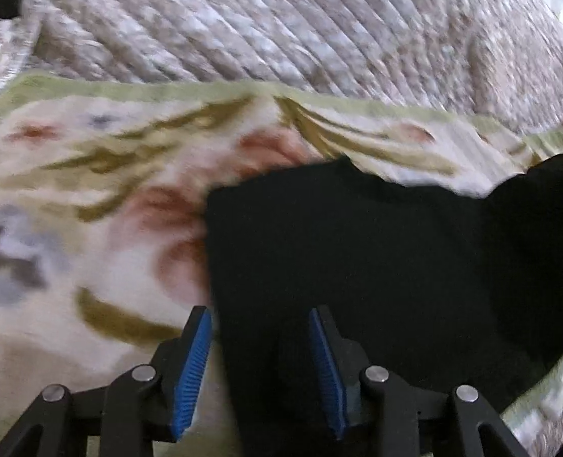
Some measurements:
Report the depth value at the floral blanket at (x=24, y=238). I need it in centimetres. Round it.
15 centimetres
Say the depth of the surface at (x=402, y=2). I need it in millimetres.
384 millimetres
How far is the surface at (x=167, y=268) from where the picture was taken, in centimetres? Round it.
17 centimetres
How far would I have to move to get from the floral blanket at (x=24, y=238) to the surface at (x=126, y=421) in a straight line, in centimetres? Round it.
16 centimetres
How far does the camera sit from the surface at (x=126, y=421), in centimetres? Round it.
5 centimetres
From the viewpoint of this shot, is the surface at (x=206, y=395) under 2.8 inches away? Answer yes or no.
no
